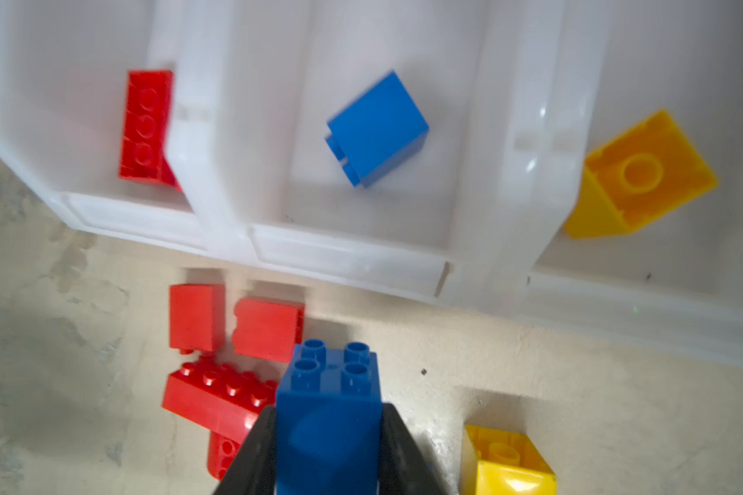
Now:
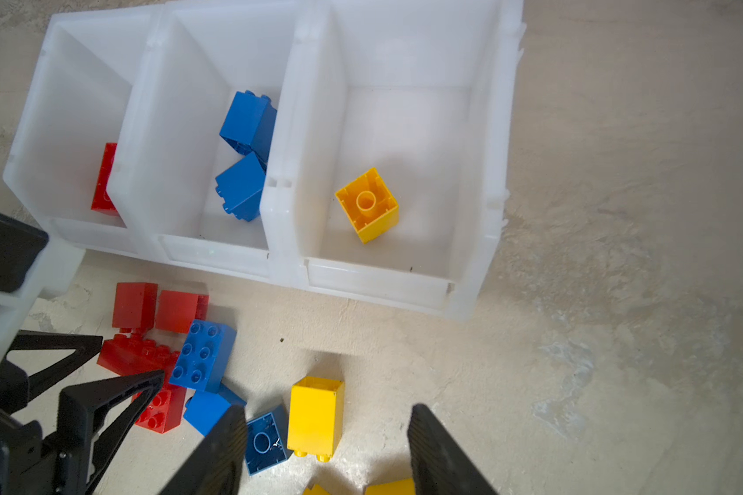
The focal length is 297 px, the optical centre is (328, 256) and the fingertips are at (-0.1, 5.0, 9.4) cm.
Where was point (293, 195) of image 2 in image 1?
[574, 167]
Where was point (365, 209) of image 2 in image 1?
[638, 186]
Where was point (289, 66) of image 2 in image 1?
out of view
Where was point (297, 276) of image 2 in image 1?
[504, 302]
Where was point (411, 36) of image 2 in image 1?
out of view
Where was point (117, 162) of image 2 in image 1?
[180, 103]
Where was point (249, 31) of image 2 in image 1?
out of view
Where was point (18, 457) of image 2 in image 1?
out of view
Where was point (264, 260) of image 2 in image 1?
[438, 271]
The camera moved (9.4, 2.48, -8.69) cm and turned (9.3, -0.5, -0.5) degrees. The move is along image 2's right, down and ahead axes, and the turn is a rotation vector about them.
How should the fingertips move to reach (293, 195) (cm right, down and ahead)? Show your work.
Match in image 1: (574, 167)
Lens distortion: small
Corrected for the turn = (574, 167) rotated by (-9.3, 0.5, 0.5) degrees = (571, 219)
Parallax in x = 571 - 293 = 278 px
Pixels from centre = 571 - 328 = 243 px
Depth = (focal length * move right - pixels from centre * move ahead) / parallax = (297 * 9.4 - 243 * (-8.69)) / 278 = (2791.8 - (-2111.67)) / 278 = 4903.47 / 278 = 17.6 cm
Right of the camera: about -2.1 cm
Down from the camera: about -3.4 cm
From the fingertips = (right, down, depth) - fingertips = (-2.1, -3.4, 17.6) - (-0.1, 5.0, 9.4) = (-2.0, -8.4, 8.2) cm
Is that point where the fingertips would close? no
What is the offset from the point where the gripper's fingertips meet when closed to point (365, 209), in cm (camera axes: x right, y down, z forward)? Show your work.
Match in image 1: (638, 186)
Lens distortion: small
Corrected for the turn = (638, 186) rotated by (-9.3, 0.5, 0.5) degrees = (636, 238)
Parallax in x = 636 - 365 = 271 px
Pixels from centre = 636 - 328 = 308 px
Depth = (focal length * move right - pixels from centre * move ahead) / parallax = (297 * 9.4 - 308 * (-8.69)) / 271 = (2791.8 - (-2676.52)) / 271 = 5468.32 / 271 = 20.2 cm
Right of the camera: about 2.5 cm
Down from the camera: about -3.0 cm
From the fingertips = (right, down, depth) - fingertips = (2.5, -3.0, 20.2) - (-0.1, 5.0, 9.4) = (2.6, -8.0, 10.8) cm
Is that point where the fingertips would close? no
